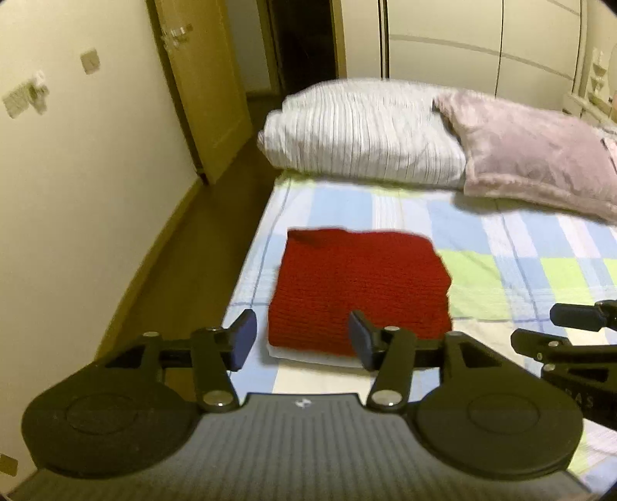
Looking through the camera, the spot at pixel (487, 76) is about 1.57 metres away.
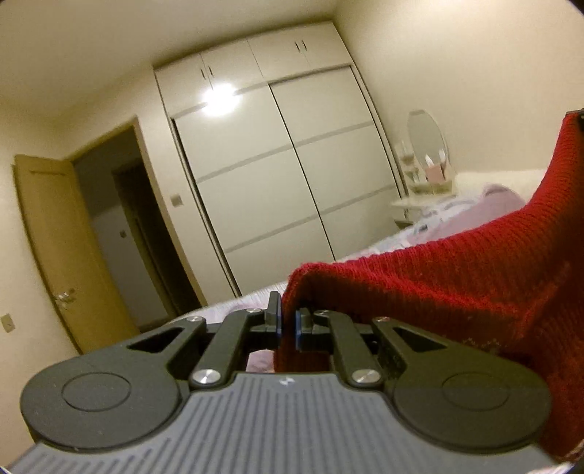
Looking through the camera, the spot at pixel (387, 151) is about 2.44 metres away.
